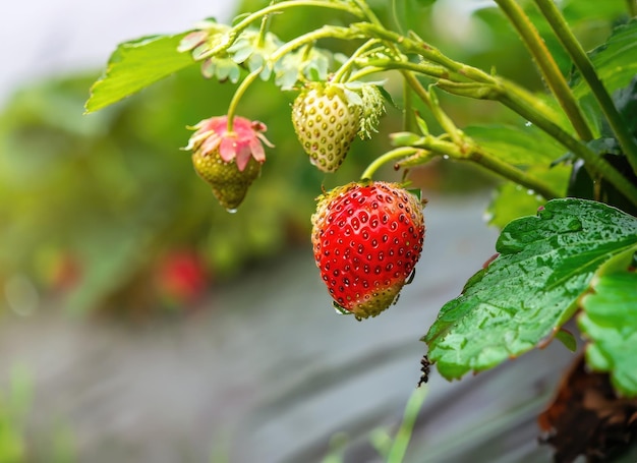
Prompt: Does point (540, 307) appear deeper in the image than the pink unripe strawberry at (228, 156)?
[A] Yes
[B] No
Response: B

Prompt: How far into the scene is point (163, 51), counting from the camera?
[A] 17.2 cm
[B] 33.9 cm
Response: B

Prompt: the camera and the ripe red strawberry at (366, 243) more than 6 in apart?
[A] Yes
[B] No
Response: A

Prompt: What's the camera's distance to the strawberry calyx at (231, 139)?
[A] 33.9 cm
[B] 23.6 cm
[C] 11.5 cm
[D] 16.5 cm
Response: A

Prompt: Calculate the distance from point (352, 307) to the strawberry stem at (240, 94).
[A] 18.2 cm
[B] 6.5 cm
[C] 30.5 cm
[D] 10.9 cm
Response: B

